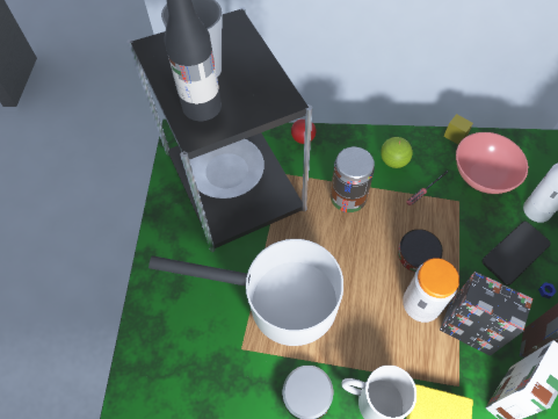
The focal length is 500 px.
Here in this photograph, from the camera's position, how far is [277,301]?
0.969 m

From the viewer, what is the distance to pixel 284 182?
3.554 ft

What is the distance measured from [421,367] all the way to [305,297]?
24.4 cm

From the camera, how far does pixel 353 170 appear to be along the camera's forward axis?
3.127ft

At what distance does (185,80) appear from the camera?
2.299 feet

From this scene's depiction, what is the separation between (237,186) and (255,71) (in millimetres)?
311

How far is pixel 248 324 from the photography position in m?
0.953

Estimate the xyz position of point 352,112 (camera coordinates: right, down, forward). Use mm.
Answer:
(196, -262, 1334)

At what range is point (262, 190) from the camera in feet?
3.524

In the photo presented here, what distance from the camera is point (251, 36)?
867mm

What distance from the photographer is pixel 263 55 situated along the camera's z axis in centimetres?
84.4

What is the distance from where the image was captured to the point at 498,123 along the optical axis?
134.7 centimetres

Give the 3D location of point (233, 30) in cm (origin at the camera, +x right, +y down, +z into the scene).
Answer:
(-7.9, -31.3, 87.4)

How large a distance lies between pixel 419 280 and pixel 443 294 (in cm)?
4.5

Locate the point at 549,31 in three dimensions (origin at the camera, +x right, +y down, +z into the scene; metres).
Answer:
(0.604, -0.397, 1.065)
